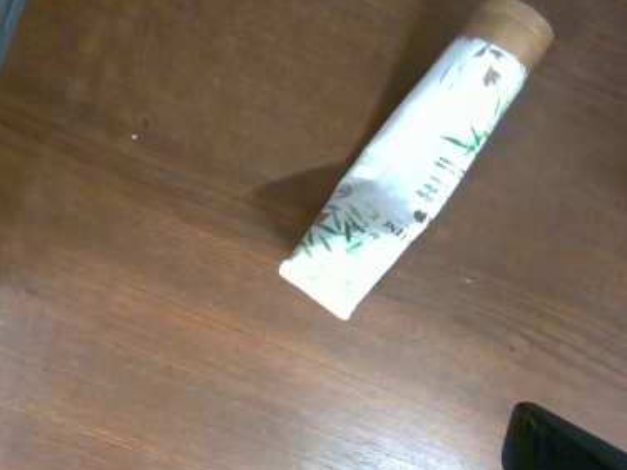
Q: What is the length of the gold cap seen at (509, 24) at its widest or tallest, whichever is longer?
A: close to 4.5 cm
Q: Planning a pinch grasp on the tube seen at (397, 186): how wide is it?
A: The tube seen at (397, 186): about 5.9 cm.
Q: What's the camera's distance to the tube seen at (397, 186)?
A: 33.5 cm.
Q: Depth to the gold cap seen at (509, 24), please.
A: Around 30.4 cm.
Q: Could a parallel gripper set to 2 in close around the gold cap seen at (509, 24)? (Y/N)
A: Y.
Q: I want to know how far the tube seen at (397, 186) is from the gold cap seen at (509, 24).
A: The distance is about 10.9 cm.
